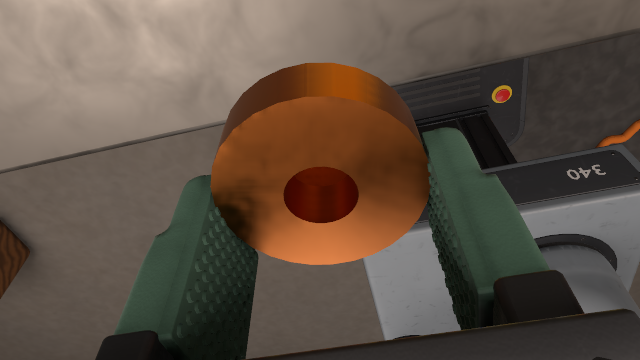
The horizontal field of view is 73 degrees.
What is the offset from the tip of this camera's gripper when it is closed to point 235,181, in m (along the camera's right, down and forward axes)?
(-0.025, -0.006, -0.020)

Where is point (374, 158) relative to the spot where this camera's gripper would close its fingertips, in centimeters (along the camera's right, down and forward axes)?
(1.0, -1.2, -2.5)

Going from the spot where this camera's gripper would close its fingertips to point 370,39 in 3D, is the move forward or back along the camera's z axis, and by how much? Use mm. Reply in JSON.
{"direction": "forward", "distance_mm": 285}

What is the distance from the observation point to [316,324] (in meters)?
2.12

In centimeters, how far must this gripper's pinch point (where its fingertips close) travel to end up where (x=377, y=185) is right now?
2.3

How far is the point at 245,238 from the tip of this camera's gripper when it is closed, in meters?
0.03

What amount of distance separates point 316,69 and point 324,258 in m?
0.06

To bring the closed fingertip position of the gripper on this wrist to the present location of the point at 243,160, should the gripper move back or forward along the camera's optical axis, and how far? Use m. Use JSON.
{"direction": "back", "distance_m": 0.025}

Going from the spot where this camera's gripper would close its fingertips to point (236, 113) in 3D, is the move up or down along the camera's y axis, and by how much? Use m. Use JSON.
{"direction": "up", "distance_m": 0.023}

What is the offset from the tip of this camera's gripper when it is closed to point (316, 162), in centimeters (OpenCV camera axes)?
(-0.4, -1.1, -2.5)

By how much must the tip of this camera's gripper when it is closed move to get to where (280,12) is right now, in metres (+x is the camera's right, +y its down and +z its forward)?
(-0.040, -0.162, 0.267)

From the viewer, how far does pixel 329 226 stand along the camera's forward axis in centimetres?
12.1

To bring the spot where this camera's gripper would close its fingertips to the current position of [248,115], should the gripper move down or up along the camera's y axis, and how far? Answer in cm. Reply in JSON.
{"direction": "up", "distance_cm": 2.2}

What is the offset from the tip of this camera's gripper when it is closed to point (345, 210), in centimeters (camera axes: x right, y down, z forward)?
(0.4, 0.2, -1.1)

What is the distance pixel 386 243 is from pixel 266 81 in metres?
0.06

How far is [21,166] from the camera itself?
0.51 m

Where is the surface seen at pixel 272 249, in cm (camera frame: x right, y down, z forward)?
(-1.4, 2.1, 12.8)

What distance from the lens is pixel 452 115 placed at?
1.07 meters

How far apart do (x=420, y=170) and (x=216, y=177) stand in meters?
0.05

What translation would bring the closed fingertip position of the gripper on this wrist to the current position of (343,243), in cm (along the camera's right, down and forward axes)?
(0.4, 1.2, -0.5)
